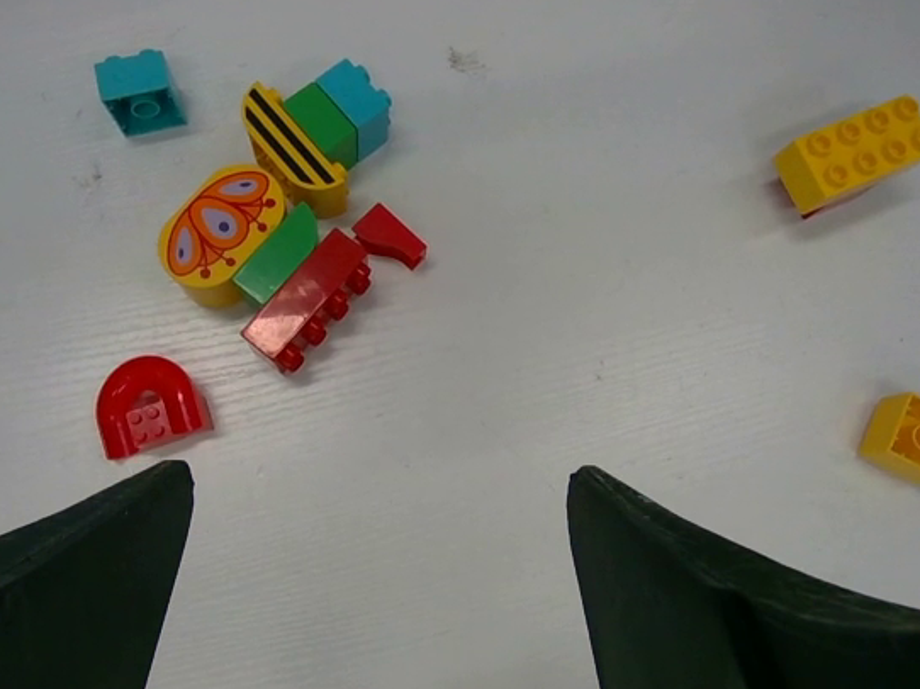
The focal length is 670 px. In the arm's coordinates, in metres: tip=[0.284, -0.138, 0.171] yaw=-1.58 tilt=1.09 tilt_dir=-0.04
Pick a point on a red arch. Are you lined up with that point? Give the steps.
Red arch: pixel (143, 375)
Spot straight below the gripper: (363, 509)
Error right in the image ≈ -0.100 m
Error up in the image ≈ 0.057 m
Image right, in the arm's axes = (cos(yaw), sin(yaw)) = (cos(-1.58), sin(-1.58)) = (-0.009, -1.000)
Image up, in the arm's axes = (-sin(yaw), cos(yaw)) = (1.000, -0.009)
Move = error right × image right + error up × image up = -0.100 × (-0.009, -1.000) + 0.057 × (1.000, -0.009) = (0.058, 0.099) m
Target = tip + move = (0.284, -0.138) + (0.058, 0.099) = (0.342, -0.039) m
Distance to move = √(0.058² + 0.099²) = 0.115 m
Lined up (within 0.02 m)? 0.115 ≥ 0.02, so no
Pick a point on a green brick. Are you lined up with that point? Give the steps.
Green brick: pixel (313, 111)
Spot straight below the gripper: (363, 509)
Error right in the image ≈ -0.027 m
Error up in the image ≈ 0.176 m
Image right, in the arm's axes = (cos(yaw), sin(yaw)) = (cos(-1.58), sin(-1.58)) = (-0.009, -1.000)
Image up, in the arm's axes = (-sin(yaw), cos(yaw)) = (1.000, -0.009)
Move = error right × image right + error up × image up = -0.027 × (-0.009, -1.000) + 0.176 × (1.000, -0.009) = (0.176, 0.025) m
Target = tip + move = (0.284, -0.138) + (0.176, 0.025) = (0.460, -0.113) m
Distance to move = √(0.176² + 0.025²) = 0.178 m
Lined up (within 0.02 m)? 0.178 ≥ 0.02, so no
